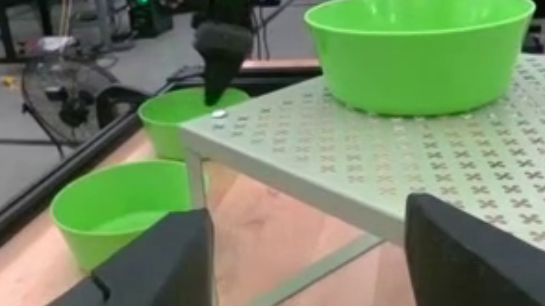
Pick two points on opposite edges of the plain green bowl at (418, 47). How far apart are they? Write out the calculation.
Real size ≈ 10.0 cm
Edge pixels: (317, 51), (519, 51)
Size in pixels = 519 − 317 = 202 px
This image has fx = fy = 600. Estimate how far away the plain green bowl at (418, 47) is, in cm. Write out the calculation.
Distance = focal length × real size / size in pixels = 600 × 10.0 / 202 = 29.7 cm
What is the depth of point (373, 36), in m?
0.285
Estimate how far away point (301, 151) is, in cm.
27.2
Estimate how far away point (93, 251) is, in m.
0.395
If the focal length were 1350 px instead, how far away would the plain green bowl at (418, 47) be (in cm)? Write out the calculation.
Distance = focal length × real size / size in pixels = 1350 × 10.0 / 202 = 66.8 cm
